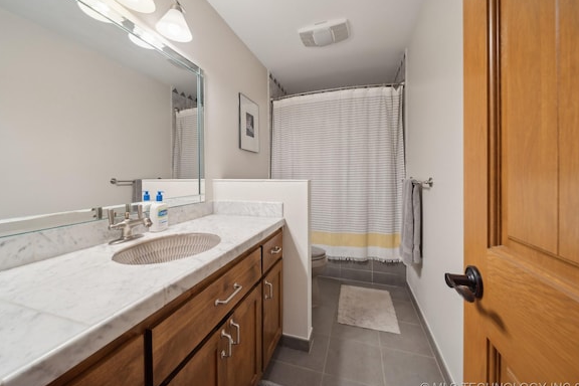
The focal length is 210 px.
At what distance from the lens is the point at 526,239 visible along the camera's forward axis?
0.37 m

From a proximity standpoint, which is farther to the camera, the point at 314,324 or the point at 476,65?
the point at 314,324

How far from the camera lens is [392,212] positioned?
6.97 ft

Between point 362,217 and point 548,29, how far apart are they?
195 centimetres

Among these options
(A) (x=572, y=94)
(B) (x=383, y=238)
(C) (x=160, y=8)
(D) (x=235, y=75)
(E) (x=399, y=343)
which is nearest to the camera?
(A) (x=572, y=94)

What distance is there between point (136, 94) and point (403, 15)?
1.88 meters

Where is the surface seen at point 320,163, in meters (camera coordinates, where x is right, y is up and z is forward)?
(0.32, 0.33, 2.30)

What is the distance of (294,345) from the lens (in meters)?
1.40

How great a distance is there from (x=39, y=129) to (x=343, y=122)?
2130 mm

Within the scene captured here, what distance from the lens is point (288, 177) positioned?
240cm

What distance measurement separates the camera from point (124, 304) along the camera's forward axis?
42 centimetres

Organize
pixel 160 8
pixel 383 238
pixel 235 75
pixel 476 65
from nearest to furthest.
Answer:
1. pixel 476 65
2. pixel 160 8
3. pixel 235 75
4. pixel 383 238

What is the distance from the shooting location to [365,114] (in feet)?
7.06

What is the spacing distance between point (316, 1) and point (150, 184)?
5.21 feet

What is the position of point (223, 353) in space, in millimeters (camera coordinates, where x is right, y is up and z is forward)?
(-225, -537, 734)

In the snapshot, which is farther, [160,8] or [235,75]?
[235,75]

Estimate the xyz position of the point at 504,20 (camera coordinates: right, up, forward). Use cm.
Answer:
(39, 31, 39)

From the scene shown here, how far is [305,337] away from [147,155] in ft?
4.61

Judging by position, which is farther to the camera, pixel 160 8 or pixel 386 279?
pixel 386 279

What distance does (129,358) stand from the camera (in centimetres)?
43

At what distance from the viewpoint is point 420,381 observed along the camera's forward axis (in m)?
1.20

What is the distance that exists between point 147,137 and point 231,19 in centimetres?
121

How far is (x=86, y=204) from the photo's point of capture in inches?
31.1
